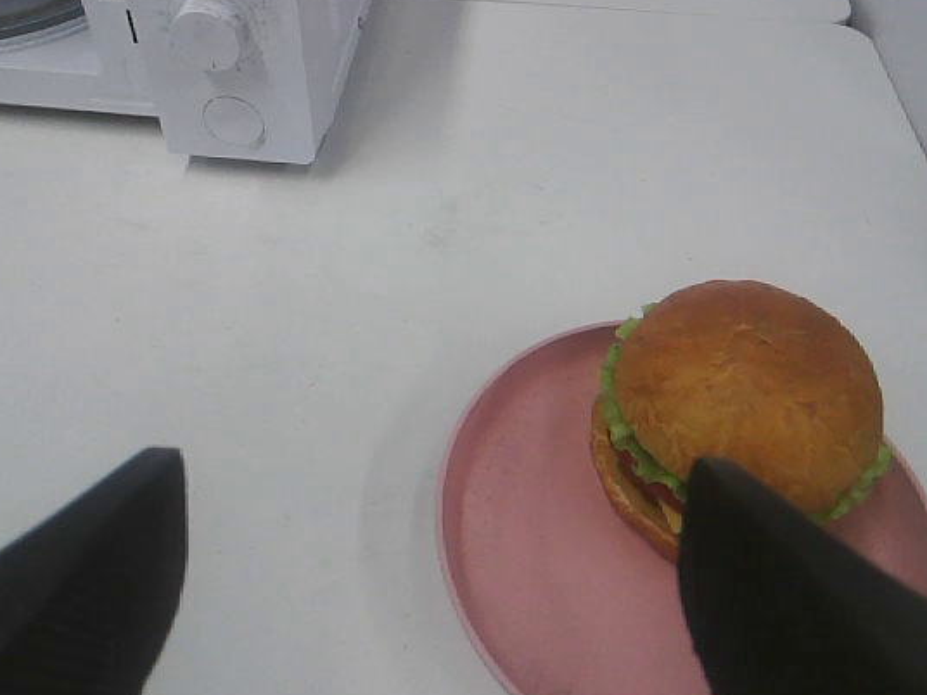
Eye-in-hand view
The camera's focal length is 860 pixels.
Query: Suppose a sound pulse were emitted from the camera. Which would it hit sooner, the burger or the button at (232,121)?
Result: The burger.
Query: With 12 o'clock as straight ahead, which is closer to the direction of the timer knob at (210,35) for a viewer in front of the camera looking back at it: 9 o'clock or 3 o'clock?
Result: 3 o'clock.
Query: If the two were slid sideways, each keeping its distance from the camera, until they overlapped in the picture, which of the burger or the button at (232,121) would be on top?
Result: The burger.
Query: With y pointing up, when moving the mouse from the burger to the button at (232,121), is the vertical offset positive or negative?
Result: Positive.
Query: Moving a pointer leftward across the image, is the burger reached after the timer knob?
Result: No.
Query: Which side of the photo, top or bottom, should a crop start from so that the timer knob disappears before the burger?
Result: Top.
